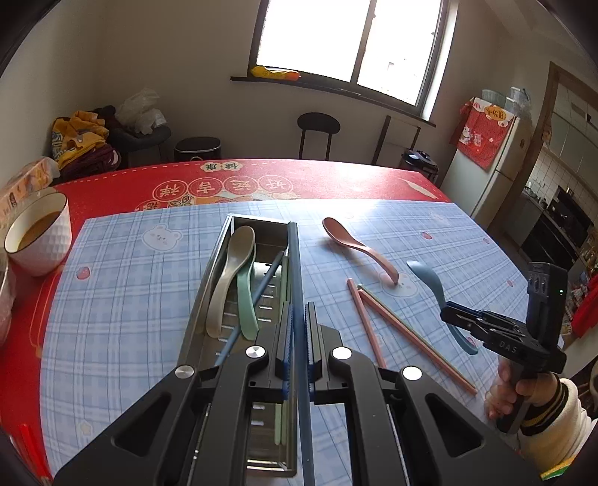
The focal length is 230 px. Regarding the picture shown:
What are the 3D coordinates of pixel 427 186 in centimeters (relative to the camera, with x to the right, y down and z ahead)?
(44.2, -21.3, 67.6)

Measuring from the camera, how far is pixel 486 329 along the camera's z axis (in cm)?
16.5

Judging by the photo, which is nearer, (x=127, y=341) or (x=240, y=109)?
(x=127, y=341)

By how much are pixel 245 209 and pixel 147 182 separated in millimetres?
243

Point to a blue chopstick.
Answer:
(295, 269)

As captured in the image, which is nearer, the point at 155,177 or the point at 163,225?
the point at 163,225

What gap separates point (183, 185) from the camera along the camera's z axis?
411 mm

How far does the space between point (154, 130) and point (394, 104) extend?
62.46 inches

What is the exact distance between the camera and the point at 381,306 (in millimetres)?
270

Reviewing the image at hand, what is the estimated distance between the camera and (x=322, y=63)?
1.077 m

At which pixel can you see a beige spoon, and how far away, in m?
(228, 277), 0.245 m

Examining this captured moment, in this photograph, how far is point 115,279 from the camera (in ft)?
0.746

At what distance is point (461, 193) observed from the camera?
1.547 meters

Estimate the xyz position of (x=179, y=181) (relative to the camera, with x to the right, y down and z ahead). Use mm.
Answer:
(-245, -141, 421)

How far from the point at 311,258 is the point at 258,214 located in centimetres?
12.4

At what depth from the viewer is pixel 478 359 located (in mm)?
225

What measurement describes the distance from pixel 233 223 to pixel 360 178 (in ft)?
1.346

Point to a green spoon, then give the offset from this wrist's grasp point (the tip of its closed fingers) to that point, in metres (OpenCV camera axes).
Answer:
(247, 295), offset (-0.052, 0.014, 0.103)

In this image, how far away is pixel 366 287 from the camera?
299 millimetres

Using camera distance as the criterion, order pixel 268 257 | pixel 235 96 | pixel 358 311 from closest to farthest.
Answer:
1. pixel 358 311
2. pixel 268 257
3. pixel 235 96
